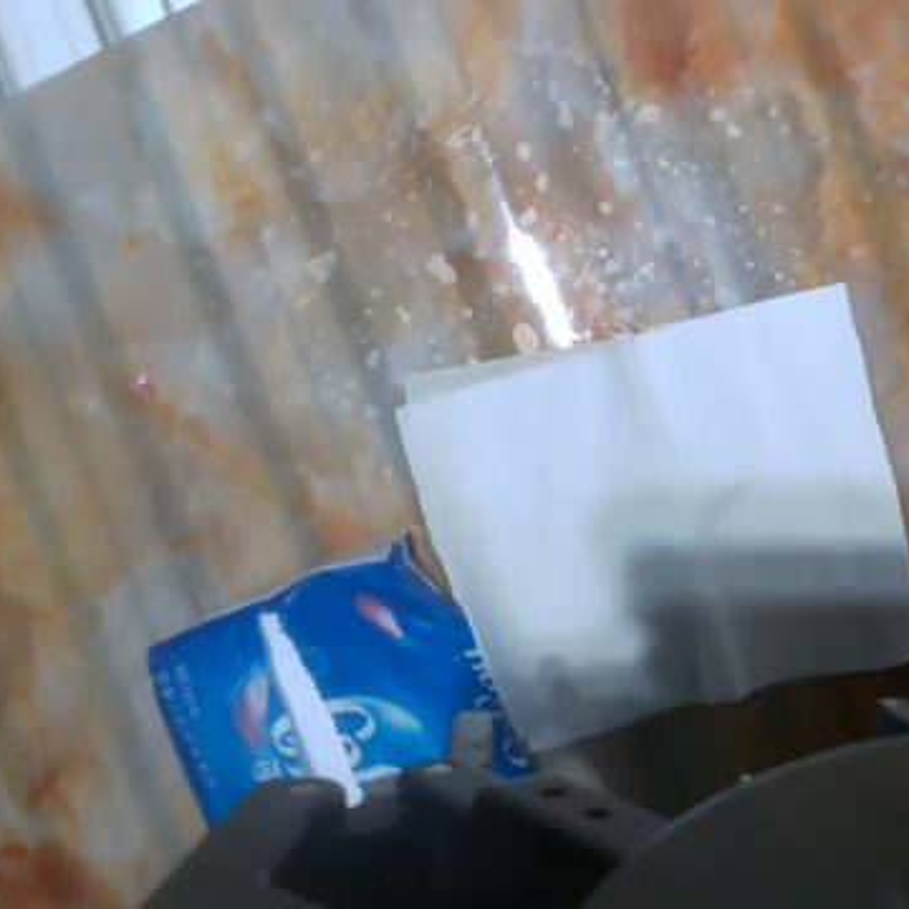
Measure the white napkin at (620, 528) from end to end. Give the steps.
Actual size ≈ 15.9 cm
Edge pixels: (448, 570), (887, 465)
Size in the image = sqrt((887 - 448)^2 + (570 - 465)^2) = 451 px
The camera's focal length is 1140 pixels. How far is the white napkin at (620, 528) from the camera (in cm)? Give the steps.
Distance = focal length * actual size / size in the image = 1140 * 15.9 / 451 = 40.2 cm
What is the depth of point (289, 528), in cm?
41.8
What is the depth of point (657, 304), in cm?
40.1
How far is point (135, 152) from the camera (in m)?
0.417
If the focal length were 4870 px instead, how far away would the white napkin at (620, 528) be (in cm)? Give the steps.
Distance = focal length * actual size / size in the image = 4870 * 15.9 / 451 = 171.7 cm
